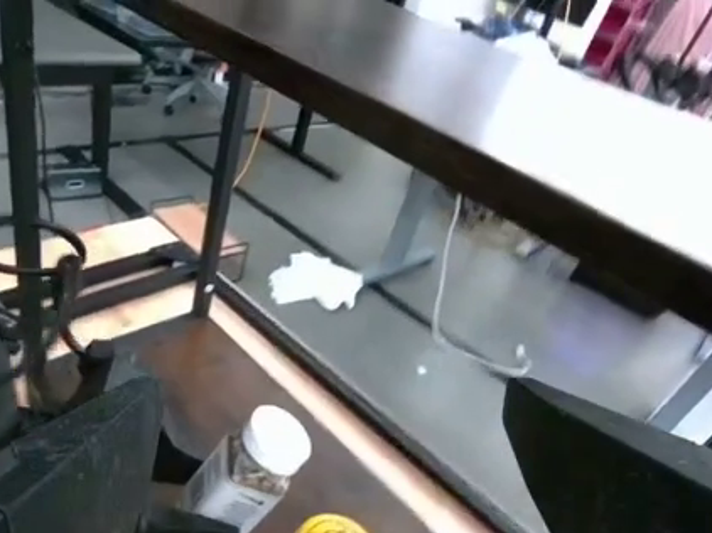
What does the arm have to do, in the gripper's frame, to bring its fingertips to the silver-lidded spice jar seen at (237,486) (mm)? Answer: 39 millimeters to the left, 160 millimeters down and 171 millimeters forward to reach the silver-lidded spice jar seen at (237,486).
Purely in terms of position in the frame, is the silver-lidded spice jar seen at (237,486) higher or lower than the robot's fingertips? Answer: The silver-lidded spice jar seen at (237,486) is lower in the frame.
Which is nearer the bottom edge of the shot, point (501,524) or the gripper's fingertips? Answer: Point (501,524) is closer to the bottom edge than the gripper's fingertips.
